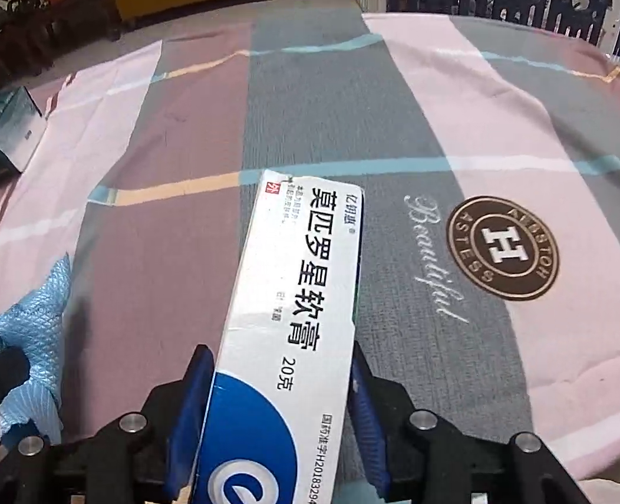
point (x=251, y=25) z distance from camera: 42 centimeters.
distance from camera to point (x=446, y=188): 24 centimeters.
closer: point (x=317, y=52) or point (x=269, y=354): Point (x=269, y=354).
point (x=158, y=441) distance to camera: 7 centimeters.
